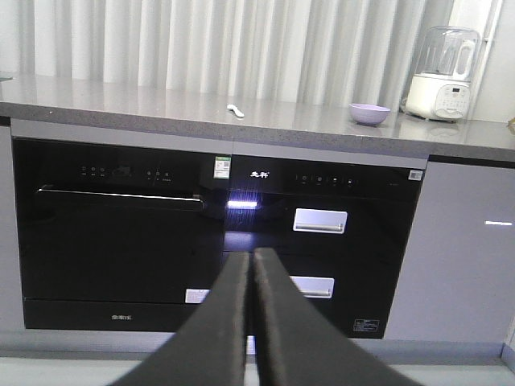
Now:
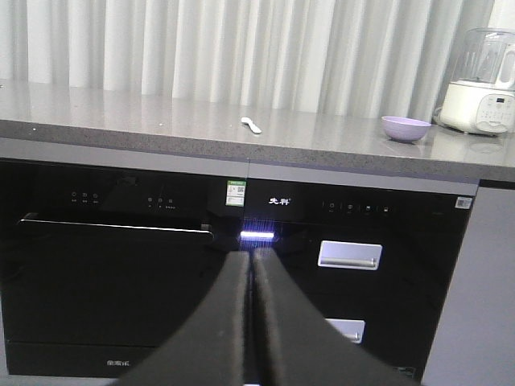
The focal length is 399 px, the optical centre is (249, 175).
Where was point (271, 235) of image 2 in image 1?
[254, 204]
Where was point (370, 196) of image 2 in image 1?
[336, 170]
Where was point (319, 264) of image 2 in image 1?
[295, 229]
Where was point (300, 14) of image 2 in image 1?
[280, 13]
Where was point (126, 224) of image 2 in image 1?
[129, 194]
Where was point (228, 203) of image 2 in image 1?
[215, 176]
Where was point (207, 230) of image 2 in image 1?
[198, 199]
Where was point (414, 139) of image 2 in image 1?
[376, 122]
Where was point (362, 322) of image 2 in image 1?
[332, 280]
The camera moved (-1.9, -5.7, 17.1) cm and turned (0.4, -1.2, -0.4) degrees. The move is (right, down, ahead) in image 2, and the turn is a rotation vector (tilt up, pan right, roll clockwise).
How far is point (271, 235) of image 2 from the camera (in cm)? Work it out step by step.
Same point in image 1: (254, 204)
Lens distortion: small
Corrected for the turn = (254, 204) rotated by (-0.4, 1.2, 0.4) degrees = (262, 207)
Shift in y = 207 − 235 = -28 px
Pixels from centre = 207 − 175 = 32 px
Depth = (focal length × move down − pixels from centre × move ahead) ÷ shift = (399 × (-5.7) − 32 × 17.1) ÷ (-28) = (-2274.3 − 547.2) ÷ (-28) = -2821.5 ÷ (-28) = 100.8 cm
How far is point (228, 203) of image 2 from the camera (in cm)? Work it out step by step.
Same point in image 1: (215, 176)
Lens distortion: small
Corrected for the turn = (215, 176) rotated by (-0.4, 1.2, 0.4) degrees = (223, 179)
Shift in y = 179 − 203 = -24 px
Pixels from centre = 179 − 175 = 4 px
Depth = (focal length × move down − pixels from centre × move ahead) ÷ shift = (399 × (-5.7) − 4 × 17.1) ÷ (-24) = (-2274.3 − 68.4) ÷ (-24) = -2342.7 ÷ (-24) = 97.6 cm
